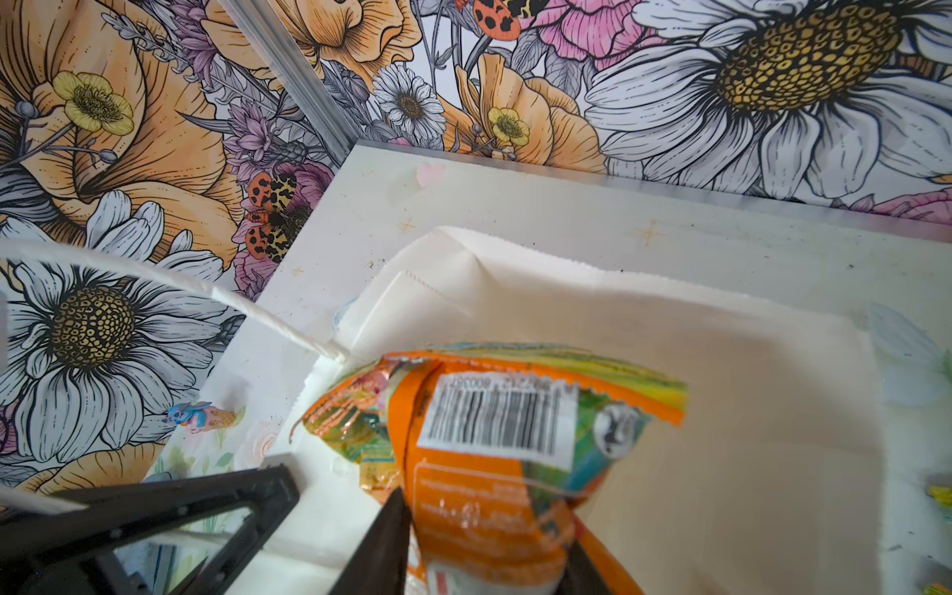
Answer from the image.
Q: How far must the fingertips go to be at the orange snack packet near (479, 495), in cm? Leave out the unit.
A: 2.8
